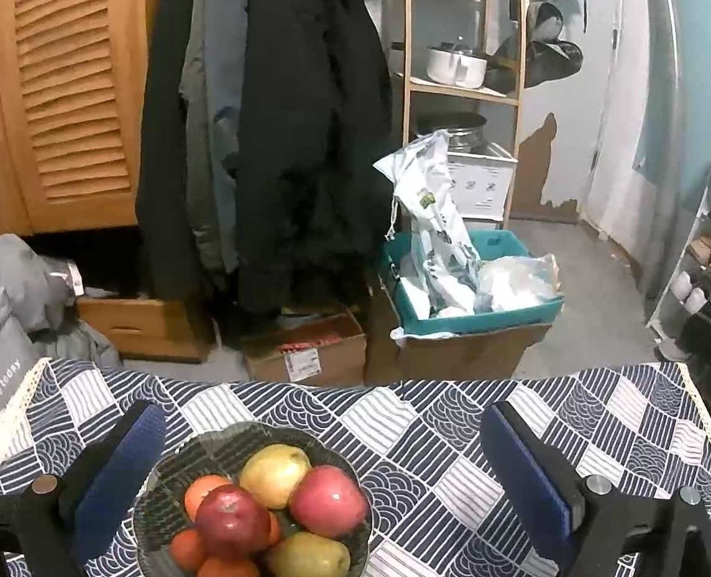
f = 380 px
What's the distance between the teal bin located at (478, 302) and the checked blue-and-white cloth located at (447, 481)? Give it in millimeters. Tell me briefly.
Around 415mm, point to point.
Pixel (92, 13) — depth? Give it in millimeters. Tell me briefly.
Looks like 424mm.
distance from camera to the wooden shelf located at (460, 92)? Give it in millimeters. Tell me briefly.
Looks like 771mm.
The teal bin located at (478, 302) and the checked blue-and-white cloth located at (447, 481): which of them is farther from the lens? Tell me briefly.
The teal bin, I'd say.
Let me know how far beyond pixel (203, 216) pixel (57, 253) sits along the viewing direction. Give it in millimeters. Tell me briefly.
Estimated 175mm.
